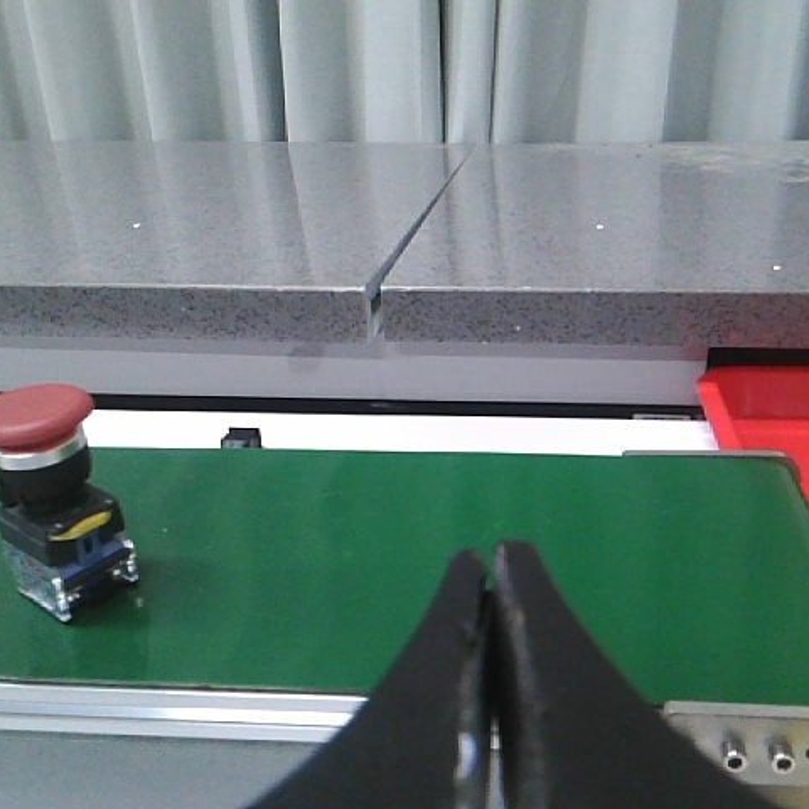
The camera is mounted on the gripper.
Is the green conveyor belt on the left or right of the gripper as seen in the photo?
Left for the green conveyor belt.
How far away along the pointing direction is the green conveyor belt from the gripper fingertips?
The green conveyor belt: 17.5cm.
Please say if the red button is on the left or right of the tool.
Left, no doubt.
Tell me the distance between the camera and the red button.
I'd say 27.3cm.
